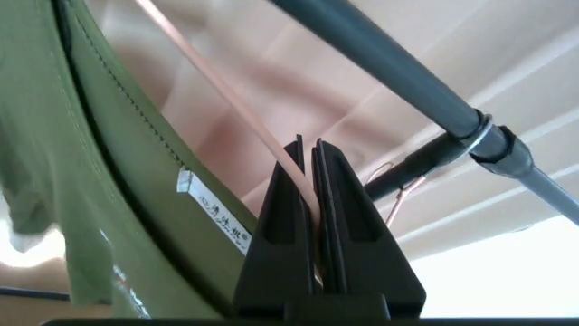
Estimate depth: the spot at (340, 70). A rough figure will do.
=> 45 centimeters.
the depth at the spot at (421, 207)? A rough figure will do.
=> 83 centimeters.
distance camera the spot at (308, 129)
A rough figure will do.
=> 57 centimeters.
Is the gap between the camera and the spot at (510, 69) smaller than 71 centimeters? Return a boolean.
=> True
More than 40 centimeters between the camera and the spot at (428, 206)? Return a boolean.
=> True
